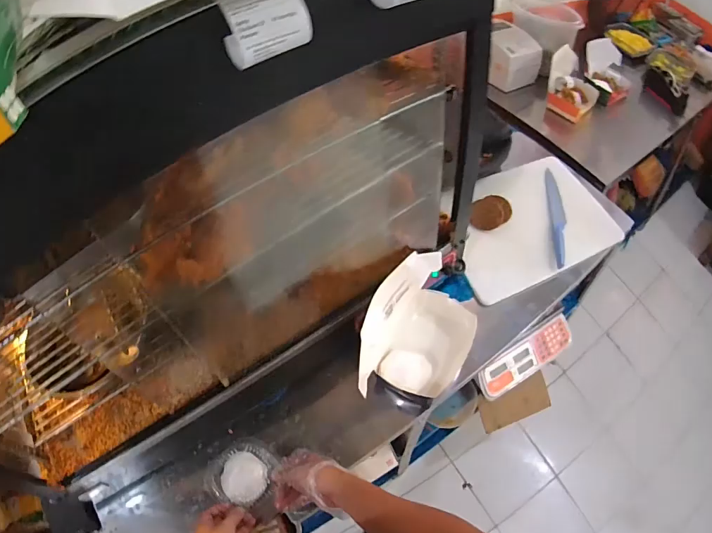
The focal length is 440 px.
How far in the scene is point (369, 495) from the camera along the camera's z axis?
51.7 cm

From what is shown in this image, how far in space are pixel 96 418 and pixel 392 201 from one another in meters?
0.636

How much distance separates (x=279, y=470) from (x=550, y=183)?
89.3 cm

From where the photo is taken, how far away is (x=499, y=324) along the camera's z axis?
841mm

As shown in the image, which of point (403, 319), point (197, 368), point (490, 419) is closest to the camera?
point (197, 368)

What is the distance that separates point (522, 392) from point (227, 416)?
0.965 meters

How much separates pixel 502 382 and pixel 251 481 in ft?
2.293

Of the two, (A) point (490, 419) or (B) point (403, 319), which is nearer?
(B) point (403, 319)

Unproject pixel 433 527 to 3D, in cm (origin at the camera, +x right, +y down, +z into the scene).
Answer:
(10.3, 30.4, 44.3)

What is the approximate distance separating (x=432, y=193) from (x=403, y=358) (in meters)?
0.290

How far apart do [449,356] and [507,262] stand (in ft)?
0.811

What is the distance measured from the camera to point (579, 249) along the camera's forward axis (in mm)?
883

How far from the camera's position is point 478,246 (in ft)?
2.944

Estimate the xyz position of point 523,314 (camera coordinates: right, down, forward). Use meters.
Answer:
(0.346, 0.091, 0.844)

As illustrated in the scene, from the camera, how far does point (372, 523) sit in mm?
499

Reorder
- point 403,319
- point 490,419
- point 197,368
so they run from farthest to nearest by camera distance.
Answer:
1. point 490,419
2. point 403,319
3. point 197,368

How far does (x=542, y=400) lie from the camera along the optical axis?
1.263 metres

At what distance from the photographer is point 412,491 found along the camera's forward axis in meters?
1.365

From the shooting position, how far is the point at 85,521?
601 mm

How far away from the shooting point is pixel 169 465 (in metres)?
0.681

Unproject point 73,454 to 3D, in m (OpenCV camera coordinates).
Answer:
(-0.474, 0.315, 0.570)
